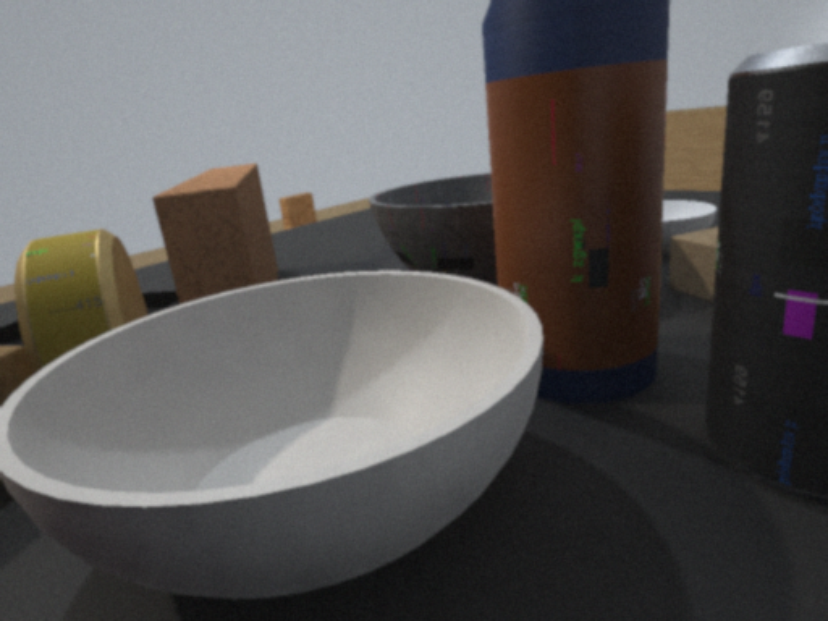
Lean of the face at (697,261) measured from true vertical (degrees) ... 0
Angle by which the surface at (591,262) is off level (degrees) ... 90
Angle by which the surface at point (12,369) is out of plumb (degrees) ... 0
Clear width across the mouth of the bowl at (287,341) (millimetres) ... 145
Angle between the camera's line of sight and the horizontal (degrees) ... 19
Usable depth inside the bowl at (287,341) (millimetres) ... 51
